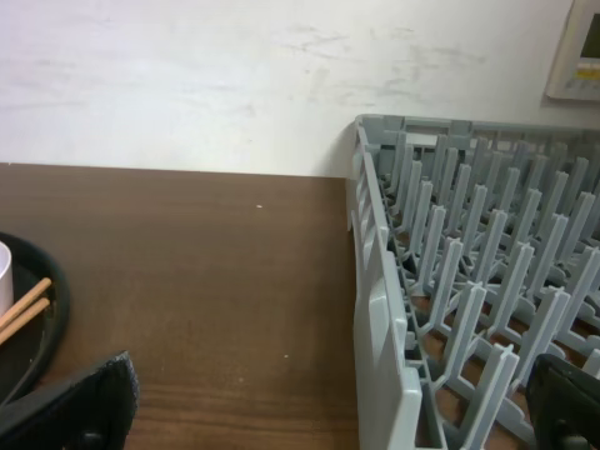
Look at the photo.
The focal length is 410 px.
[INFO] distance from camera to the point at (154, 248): 44 cm
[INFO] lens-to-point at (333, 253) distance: 45 cm
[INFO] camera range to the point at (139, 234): 47 cm
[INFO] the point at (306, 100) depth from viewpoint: 57 cm
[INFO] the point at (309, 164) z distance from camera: 62 cm
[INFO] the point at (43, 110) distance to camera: 59 cm
